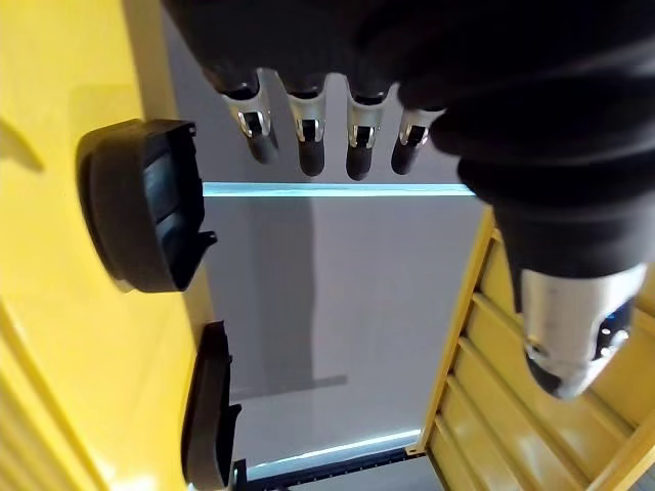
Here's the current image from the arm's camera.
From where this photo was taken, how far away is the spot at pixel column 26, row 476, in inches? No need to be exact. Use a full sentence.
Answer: The spot at pixel column 26, row 476 sits 8 in from the camera.
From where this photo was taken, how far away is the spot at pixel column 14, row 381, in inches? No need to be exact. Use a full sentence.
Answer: The spot at pixel column 14, row 381 sits 6 in from the camera.
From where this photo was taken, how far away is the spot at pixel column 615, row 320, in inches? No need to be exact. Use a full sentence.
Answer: The spot at pixel column 615, row 320 sits 2 in from the camera.
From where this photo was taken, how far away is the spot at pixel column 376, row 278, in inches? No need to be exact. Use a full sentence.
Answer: The spot at pixel column 376, row 278 sits 43 in from the camera.
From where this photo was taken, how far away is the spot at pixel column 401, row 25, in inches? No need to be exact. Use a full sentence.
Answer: The spot at pixel column 401, row 25 sits 2 in from the camera.
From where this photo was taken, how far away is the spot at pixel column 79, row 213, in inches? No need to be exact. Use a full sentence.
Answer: The spot at pixel column 79, row 213 sits 8 in from the camera.
